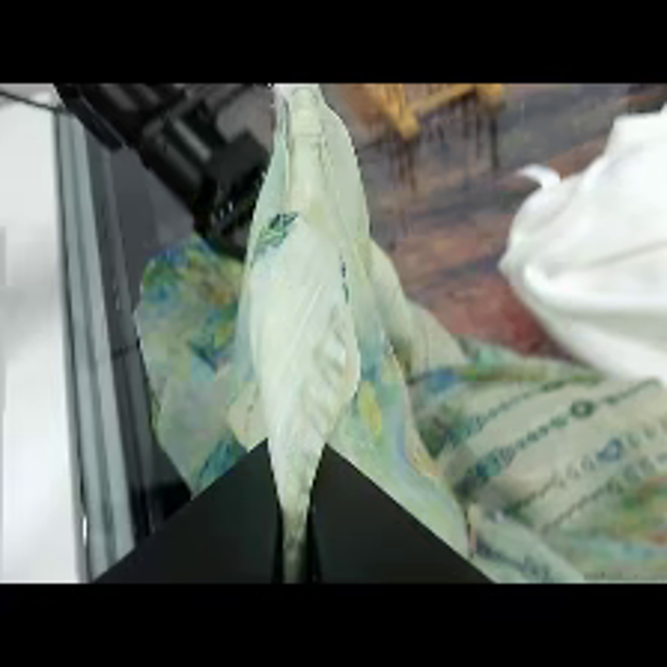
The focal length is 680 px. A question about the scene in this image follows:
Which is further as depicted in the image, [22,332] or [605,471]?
[22,332]

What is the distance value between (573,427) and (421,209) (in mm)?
311

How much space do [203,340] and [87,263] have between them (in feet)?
0.821

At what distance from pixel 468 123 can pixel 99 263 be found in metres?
0.437

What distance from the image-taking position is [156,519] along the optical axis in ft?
1.842

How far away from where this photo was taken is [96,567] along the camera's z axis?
0.545m

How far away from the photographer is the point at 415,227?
0.670 m

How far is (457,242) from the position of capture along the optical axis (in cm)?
64.3

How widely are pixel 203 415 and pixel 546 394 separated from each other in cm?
26.1

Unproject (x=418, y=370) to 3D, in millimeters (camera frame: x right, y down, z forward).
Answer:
(101, 2, 537)

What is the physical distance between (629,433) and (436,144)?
41.3cm

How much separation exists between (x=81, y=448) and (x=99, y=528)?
0.085 meters

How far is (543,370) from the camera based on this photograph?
1.647 feet

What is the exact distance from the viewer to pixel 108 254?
2.568 feet

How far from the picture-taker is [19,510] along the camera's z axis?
1.895 ft

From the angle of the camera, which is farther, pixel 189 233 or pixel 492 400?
pixel 189 233

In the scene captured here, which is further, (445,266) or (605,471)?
(445,266)

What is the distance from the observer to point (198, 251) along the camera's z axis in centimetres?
68.3

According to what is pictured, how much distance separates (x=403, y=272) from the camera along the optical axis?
64.2 cm

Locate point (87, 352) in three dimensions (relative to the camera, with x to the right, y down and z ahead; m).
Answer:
(-0.203, -0.015, 0.688)

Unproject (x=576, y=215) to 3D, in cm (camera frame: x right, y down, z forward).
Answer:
(22.0, -11.7, 52.5)
